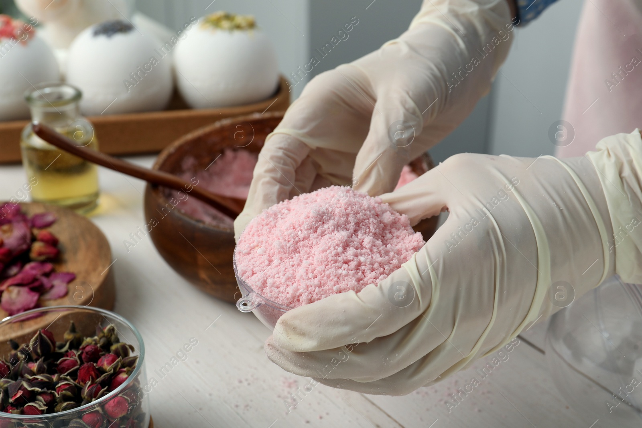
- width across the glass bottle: 2 inches
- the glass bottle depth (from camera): 19 inches
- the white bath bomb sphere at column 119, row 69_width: 3 inches
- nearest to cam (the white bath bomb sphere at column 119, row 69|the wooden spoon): The wooden spoon
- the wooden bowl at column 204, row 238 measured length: 6 inches
